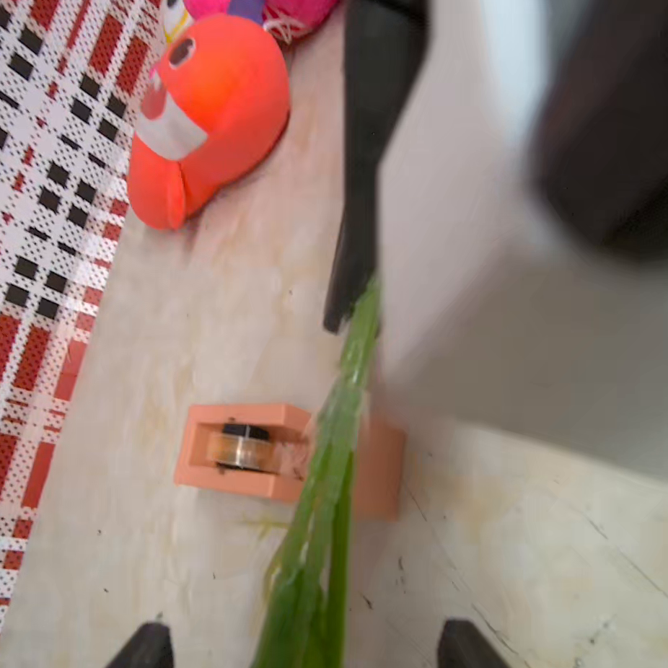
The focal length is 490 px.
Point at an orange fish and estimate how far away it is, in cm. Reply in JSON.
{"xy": [214, 108], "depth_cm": 33.2}
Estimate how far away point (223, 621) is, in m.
0.296
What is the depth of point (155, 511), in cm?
37.2
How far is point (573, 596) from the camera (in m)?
0.186
